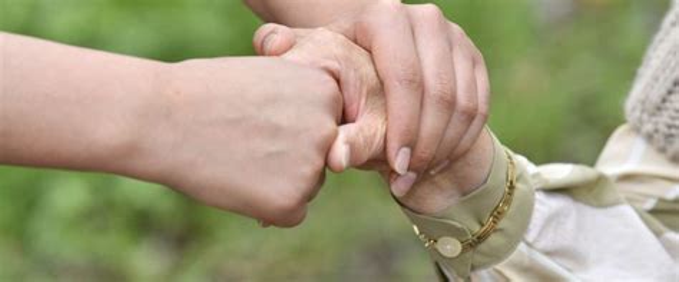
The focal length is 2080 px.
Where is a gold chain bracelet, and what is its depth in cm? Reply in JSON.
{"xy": [489, 221], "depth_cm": 104.4}
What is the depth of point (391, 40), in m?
1.004
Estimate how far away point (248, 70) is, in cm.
95.2
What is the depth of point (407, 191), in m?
1.013
